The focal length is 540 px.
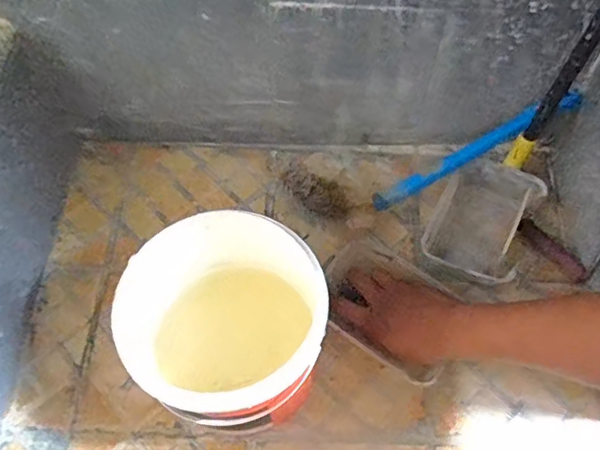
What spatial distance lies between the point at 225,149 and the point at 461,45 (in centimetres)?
34.3

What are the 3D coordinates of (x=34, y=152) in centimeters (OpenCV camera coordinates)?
(-32.5, -8.8, 69.0)

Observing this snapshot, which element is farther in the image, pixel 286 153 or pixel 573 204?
pixel 286 153

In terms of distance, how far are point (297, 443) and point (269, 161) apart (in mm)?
384

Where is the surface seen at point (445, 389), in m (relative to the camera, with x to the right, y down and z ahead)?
(0.168, 0.190, 0.612)

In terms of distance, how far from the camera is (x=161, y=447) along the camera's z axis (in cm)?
57.9

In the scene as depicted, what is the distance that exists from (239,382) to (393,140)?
1.316 ft

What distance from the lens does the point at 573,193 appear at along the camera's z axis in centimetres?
69.3

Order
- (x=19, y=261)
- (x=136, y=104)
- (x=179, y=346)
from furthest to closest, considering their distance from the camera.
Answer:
(x=136, y=104) → (x=19, y=261) → (x=179, y=346)

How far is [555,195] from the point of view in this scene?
733 mm

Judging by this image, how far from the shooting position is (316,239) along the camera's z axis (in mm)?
712

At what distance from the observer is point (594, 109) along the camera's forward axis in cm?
65.5

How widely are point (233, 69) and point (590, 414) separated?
0.58 meters

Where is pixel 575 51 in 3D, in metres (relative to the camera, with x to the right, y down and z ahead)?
(0.327, -0.205, 0.640)

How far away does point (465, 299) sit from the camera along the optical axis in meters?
0.67

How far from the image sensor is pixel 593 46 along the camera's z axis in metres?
0.62

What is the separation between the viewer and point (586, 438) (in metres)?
0.58

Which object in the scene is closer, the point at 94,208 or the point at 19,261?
the point at 19,261

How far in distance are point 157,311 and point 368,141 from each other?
40.7 centimetres

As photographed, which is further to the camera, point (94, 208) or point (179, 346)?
point (94, 208)

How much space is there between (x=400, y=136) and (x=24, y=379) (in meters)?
0.56

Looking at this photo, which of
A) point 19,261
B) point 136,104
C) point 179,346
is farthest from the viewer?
point 136,104

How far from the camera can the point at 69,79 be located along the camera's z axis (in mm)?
691
